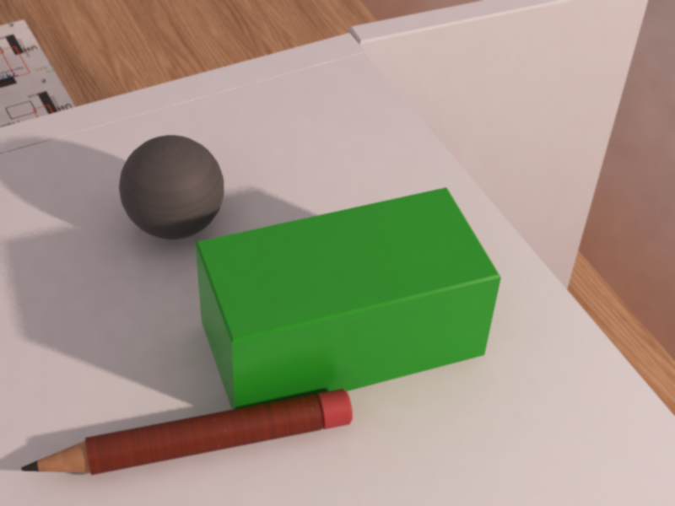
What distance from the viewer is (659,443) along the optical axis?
37.7 centimetres

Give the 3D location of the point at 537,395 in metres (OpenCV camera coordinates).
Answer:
(0.070, 0.050, 0.389)

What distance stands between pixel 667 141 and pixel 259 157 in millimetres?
667

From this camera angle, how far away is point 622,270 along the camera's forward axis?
3.848 ft

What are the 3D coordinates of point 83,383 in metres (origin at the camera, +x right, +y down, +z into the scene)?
(-0.088, 0.045, 0.386)

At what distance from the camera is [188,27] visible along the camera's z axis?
1244 mm

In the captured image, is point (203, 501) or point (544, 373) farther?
point (544, 373)

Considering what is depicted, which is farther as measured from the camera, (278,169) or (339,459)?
(278,169)

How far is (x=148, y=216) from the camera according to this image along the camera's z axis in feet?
1.348

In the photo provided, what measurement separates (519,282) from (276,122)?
132 millimetres

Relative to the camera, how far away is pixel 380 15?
4.973ft

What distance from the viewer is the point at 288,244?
375 millimetres

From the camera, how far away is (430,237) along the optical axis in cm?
38.0

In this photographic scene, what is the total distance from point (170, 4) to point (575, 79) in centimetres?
76.6

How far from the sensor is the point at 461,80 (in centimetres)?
57.1

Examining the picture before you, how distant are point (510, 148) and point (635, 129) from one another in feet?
1.635

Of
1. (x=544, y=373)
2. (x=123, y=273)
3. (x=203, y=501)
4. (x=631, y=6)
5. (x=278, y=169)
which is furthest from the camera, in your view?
(x=631, y=6)
